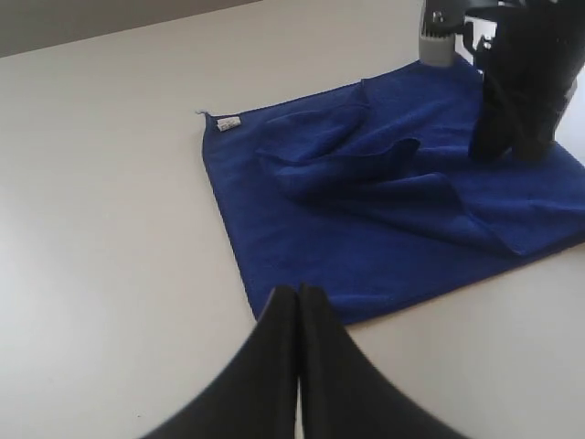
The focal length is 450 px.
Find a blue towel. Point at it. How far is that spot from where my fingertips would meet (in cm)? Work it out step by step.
Where the fingertips would meet: pixel (297, 319), depth ≈ 12.0 cm
Blue towel: pixel (350, 191), depth ≈ 42.0 cm
Ahead = object depth − fingertip depth = 42.0 − 12.0 = 30.0 cm
Right of the fingertips ≈ 5.4 cm
Down from the fingertips ≈ -3.9 cm
Distance = √(ahead² + right² + down²) = √(30.0² + 5.4² + (-3.9)²) = 30.7 cm
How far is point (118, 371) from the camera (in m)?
0.33
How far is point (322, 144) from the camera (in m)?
0.47
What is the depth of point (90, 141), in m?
0.52
